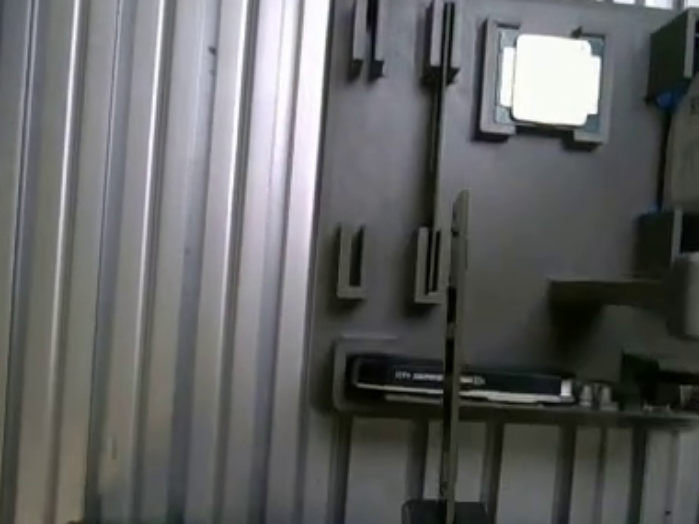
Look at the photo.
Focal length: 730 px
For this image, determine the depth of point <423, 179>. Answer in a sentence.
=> The scene depth at point <423, 179> is 14.2 inches.
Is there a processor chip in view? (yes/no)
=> yes
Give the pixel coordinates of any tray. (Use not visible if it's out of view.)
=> <385, 140>
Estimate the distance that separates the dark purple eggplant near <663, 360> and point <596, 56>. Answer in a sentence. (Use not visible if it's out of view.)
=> not visible
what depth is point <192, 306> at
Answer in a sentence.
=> From the viewpoint of this photo, point <192, 306> is 14.2 inches away.
